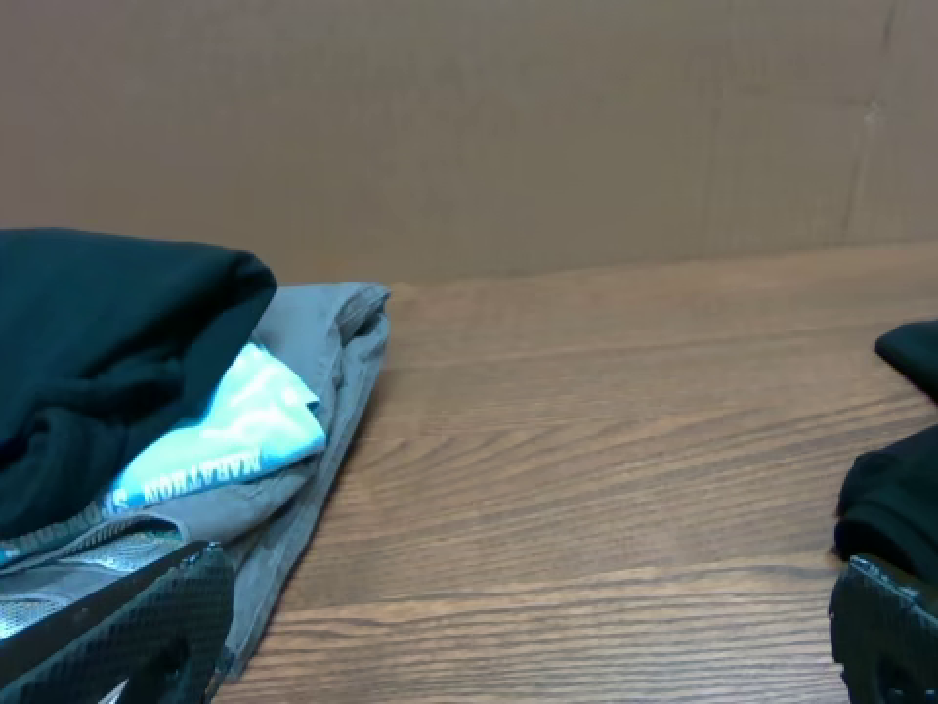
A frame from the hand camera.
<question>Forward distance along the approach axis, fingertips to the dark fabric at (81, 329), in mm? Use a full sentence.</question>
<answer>The remaining forward travel before the fingers are even with the dark fabric at (81, 329) is 187 mm.</answer>
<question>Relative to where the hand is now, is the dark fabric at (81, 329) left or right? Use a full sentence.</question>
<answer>With respect to the fingers, the dark fabric at (81, 329) is located on the left.</answer>
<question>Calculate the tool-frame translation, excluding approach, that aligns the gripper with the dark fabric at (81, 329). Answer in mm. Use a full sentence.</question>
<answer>The in-plane displacement from the gripper axis to the dark fabric at (81, 329) amounts to 206 mm left and 42 mm down.</answer>
